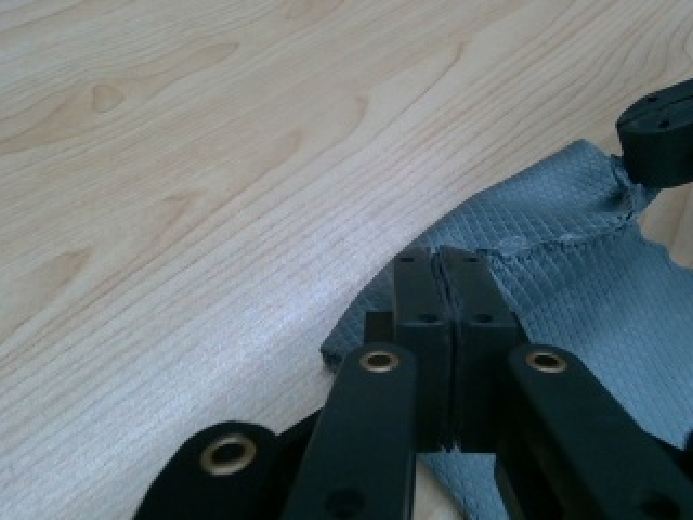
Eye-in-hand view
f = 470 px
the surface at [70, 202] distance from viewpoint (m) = 0.160
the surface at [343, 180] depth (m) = 0.172
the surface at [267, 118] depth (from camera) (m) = 0.186
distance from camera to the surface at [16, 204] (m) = 0.159
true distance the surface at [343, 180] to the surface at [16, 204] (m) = 0.106
